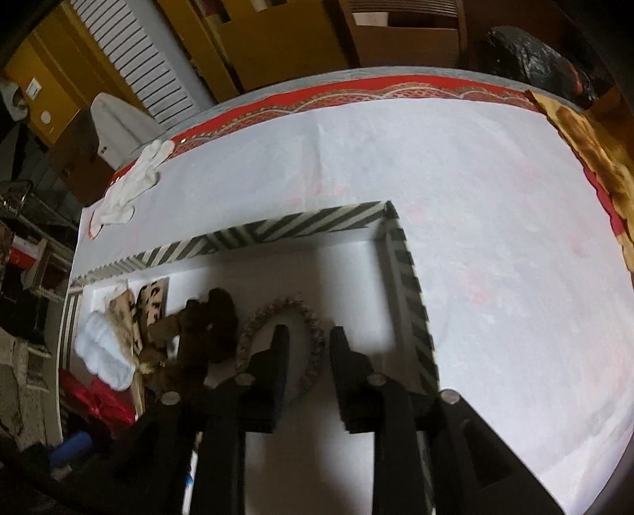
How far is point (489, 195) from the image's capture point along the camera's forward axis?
0.461 ft

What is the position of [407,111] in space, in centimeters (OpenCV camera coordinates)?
(10.5, -16.6, 19.6)

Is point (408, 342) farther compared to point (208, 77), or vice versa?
point (208, 77)

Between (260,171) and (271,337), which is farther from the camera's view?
(260,171)

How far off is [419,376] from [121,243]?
0.32 m

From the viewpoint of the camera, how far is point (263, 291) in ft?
0.49

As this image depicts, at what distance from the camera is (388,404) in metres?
0.07

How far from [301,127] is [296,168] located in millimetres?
65

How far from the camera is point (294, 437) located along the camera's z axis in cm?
11.3

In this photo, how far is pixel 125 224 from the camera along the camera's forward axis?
0.792 ft

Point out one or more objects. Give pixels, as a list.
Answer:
- braided ring (317, 337)

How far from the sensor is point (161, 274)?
0.18 metres

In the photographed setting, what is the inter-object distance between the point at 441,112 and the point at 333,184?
160 millimetres

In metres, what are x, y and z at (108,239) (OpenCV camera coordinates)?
(-0.265, -0.042, 0.243)

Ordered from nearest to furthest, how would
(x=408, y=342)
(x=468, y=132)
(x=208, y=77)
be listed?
(x=408, y=342) < (x=468, y=132) < (x=208, y=77)

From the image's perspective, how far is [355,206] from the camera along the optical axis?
118mm

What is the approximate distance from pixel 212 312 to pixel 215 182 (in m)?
0.14

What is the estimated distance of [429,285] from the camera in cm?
13.1
